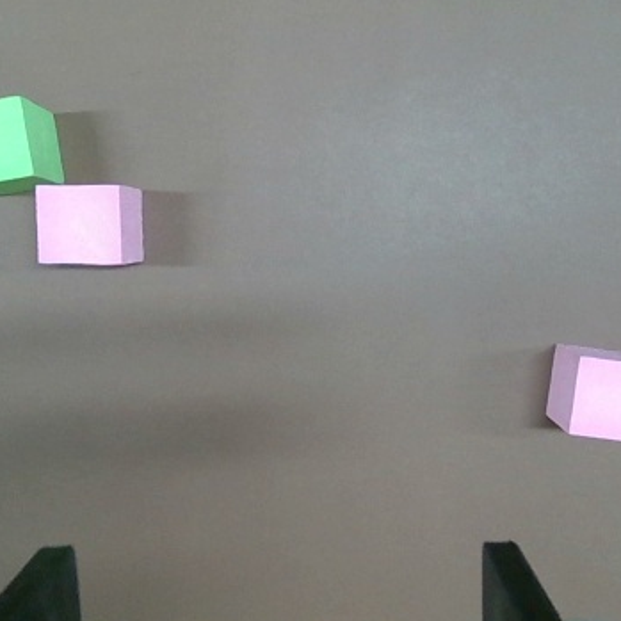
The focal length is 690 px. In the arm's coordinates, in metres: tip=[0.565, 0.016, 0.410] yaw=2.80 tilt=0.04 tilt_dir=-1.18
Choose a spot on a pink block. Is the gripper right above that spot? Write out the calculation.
Pink block: at (598, 387)
Going straight down, the gripper lands at: (323, 329)
Error right in the image ≈ 0.208 m
Error up in the image ≈ -0.040 m
Image right, in the arm's axes = (cos(yaw), sin(yaw)) = (cos(2.80), sin(2.80)) = (-0.942, 0.335)
Image up, in the arm's axes = (-sin(yaw), cos(yaw)) = (-0.335, -0.942)
Move = error right · image right + error up · image up = 0.208 · (-0.942, 0.335) + (-0.040) · (-0.335, -0.942) = (-0.183, 0.107) m
Goal = tip + move = (0.565, 0.016) + (-0.183, 0.107) = (0.382, 0.123) m
Distance to move = √((-0.183)² + 0.107²) = 0.212 m
Lined up (within 0.02 m)? 0.212 ≥ 0.02, so no
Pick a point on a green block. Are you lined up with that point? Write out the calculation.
Green block: at (0, 139)
Going straight down, the gripper lands at: (323, 329)
Error right in the image ≈ -0.235 m
Error up in the image ≈ 0.152 m
Image right, in the arm's axes = (cos(yaw), sin(yaw)) = (cos(2.80), sin(2.80)) = (-0.942, 0.335)
Image up, in the arm's axes = (-sin(yaw), cos(yaw)) = (-0.335, -0.942)
Move = error right · image right + error up · image up = -0.235 · (-0.942, 0.335) + 0.152 · (-0.335, -0.942) = (0.170, -0.222) m
Goal = tip + move = (0.565, 0.016) + (0.170, -0.222) = (0.735, -0.206) m
Distance to move = √(0.170² + (-0.222)²) = 0.280 m
Lined up (within 0.02 m)? 0.280 ≥ 0.02, so no
